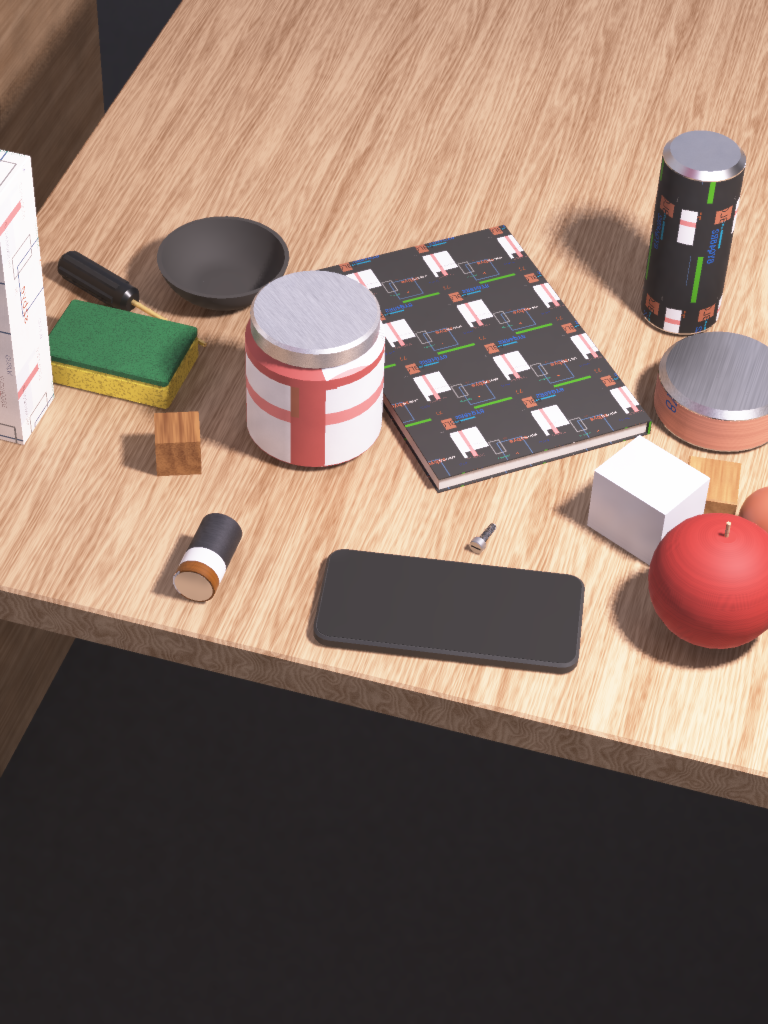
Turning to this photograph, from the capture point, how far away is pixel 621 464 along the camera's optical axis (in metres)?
1.312

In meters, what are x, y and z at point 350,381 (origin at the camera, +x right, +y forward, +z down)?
(-0.020, 1.320, -0.079)

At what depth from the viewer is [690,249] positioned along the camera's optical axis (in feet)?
4.646

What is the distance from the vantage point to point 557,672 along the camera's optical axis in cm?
125.2

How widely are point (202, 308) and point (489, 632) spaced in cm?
34.8

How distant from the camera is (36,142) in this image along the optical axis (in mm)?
2057

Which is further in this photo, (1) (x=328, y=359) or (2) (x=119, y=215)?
(2) (x=119, y=215)

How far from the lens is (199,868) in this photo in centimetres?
228.8

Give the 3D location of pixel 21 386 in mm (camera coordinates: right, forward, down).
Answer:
(-223, 1348, -77)

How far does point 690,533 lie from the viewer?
48.85 inches

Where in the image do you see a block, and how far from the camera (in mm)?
[644, 497], 1293 mm

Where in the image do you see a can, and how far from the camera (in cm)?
[715, 391], 137.9 cm

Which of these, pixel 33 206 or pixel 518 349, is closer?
pixel 33 206

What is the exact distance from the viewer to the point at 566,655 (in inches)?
49.35

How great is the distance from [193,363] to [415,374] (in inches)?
5.74

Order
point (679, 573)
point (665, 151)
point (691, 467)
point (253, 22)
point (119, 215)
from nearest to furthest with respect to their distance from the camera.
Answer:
1. point (679, 573)
2. point (691, 467)
3. point (665, 151)
4. point (119, 215)
5. point (253, 22)

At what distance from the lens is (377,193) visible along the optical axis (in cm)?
157.4

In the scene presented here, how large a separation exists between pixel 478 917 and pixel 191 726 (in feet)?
1.299

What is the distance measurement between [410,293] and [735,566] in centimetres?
35.6
